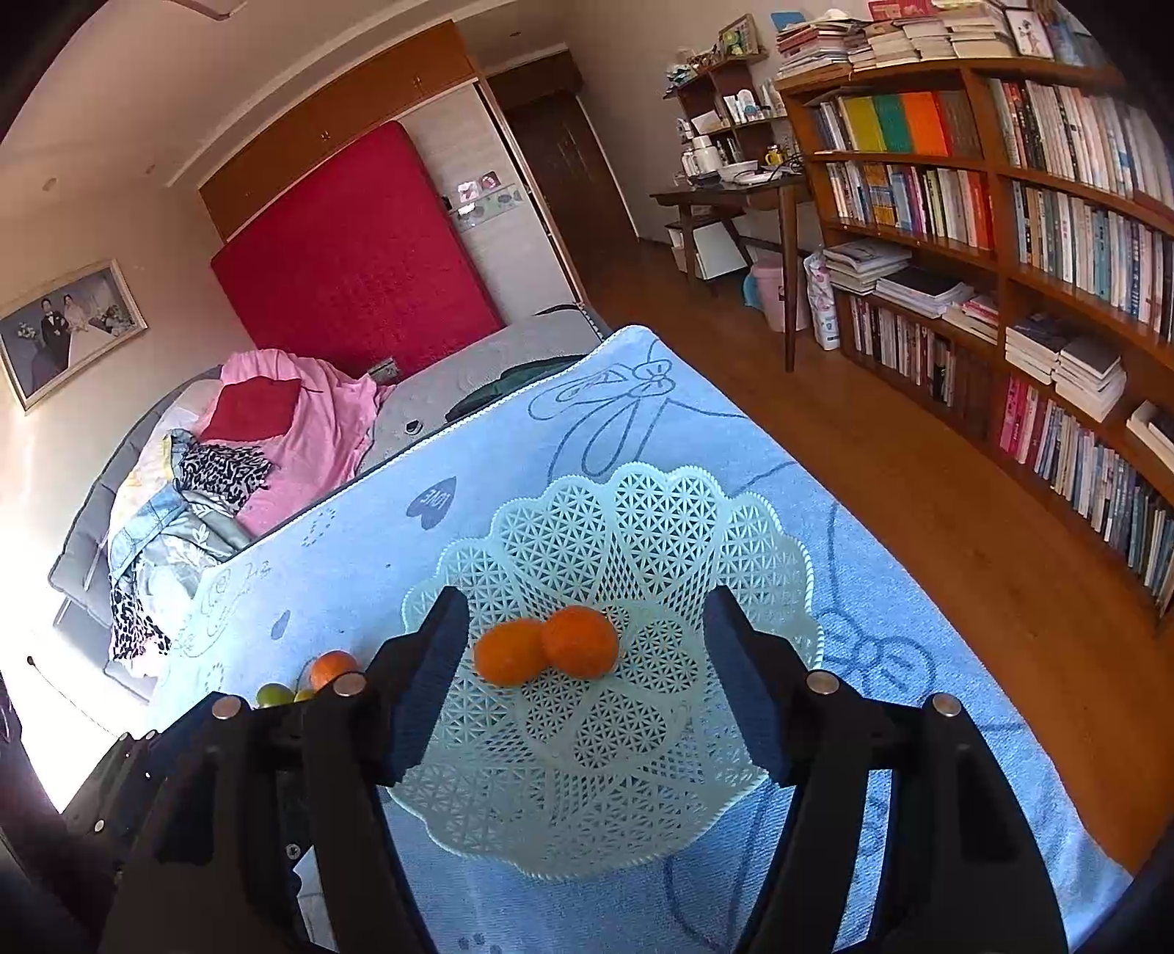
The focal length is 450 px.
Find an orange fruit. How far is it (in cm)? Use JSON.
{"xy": [580, 641], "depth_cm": 20.9}
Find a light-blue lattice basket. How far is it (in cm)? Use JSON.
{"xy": [560, 776], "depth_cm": 18.2}
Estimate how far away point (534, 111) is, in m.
3.924
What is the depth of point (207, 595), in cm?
50.7
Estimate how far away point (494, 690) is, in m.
0.230
